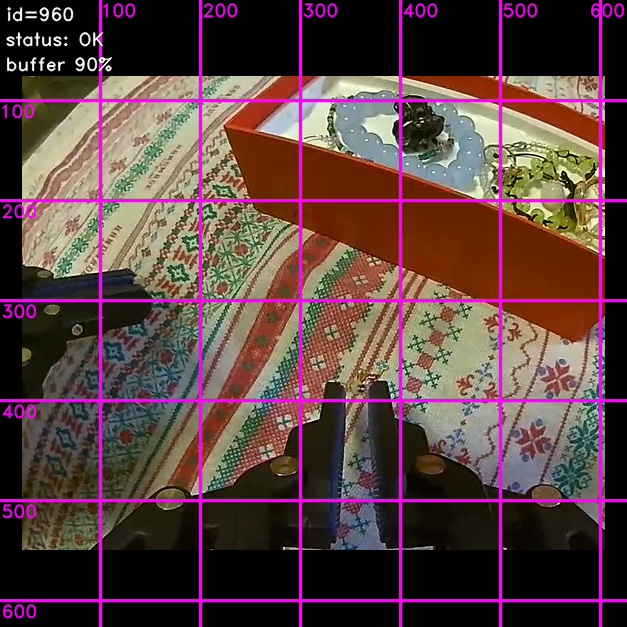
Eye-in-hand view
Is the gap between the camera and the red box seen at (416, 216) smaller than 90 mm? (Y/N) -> N.
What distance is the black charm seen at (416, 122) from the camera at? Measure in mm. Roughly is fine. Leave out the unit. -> 140
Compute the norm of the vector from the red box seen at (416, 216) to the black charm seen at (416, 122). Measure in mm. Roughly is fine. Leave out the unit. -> 46
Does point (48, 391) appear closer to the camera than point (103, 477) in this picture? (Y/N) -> N.
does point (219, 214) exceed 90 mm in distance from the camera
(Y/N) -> Y.
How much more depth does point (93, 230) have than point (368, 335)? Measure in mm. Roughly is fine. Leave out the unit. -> 63
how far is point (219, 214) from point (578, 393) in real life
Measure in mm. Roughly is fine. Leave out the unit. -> 197
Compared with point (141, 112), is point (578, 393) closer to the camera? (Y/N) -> Y.
